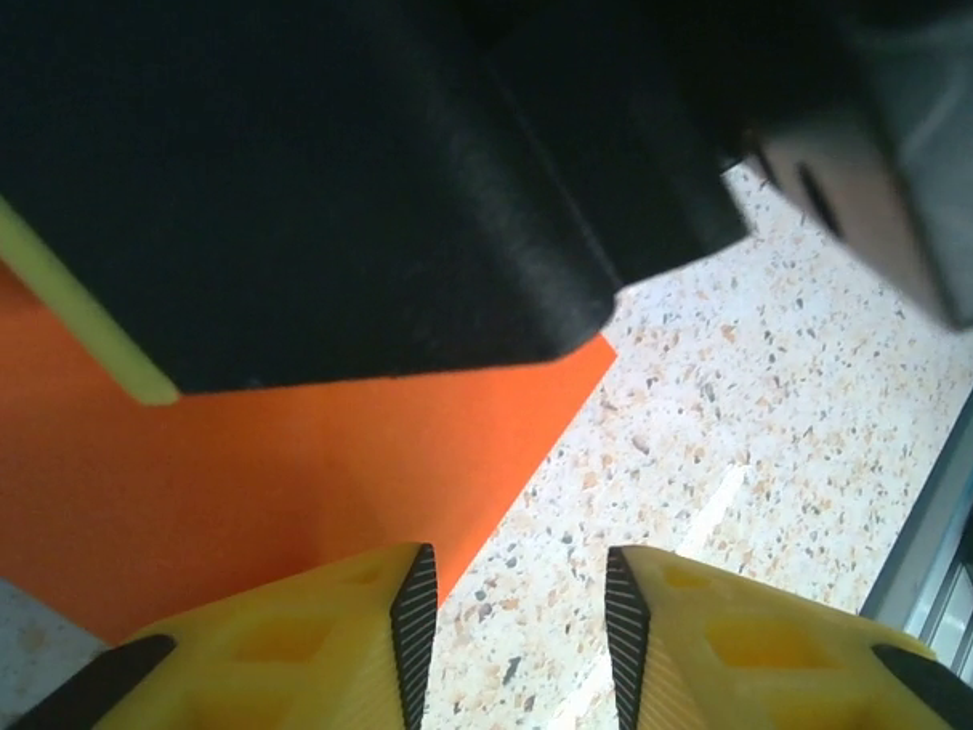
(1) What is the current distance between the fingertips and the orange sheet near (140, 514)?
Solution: about 0.056 meters
